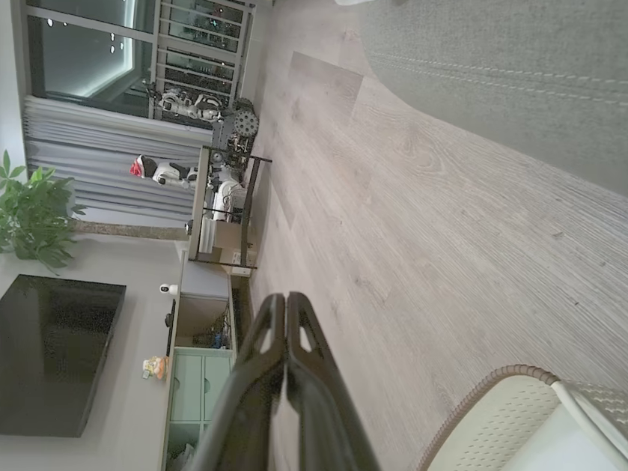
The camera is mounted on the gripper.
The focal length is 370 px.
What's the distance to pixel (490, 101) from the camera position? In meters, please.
0.29
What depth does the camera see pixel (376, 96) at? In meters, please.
1.17
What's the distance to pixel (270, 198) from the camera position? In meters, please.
2.43
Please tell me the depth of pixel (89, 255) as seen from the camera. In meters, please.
3.22
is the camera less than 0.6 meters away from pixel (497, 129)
yes
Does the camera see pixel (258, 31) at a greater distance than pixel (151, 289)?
yes
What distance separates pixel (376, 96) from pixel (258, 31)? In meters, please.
2.90
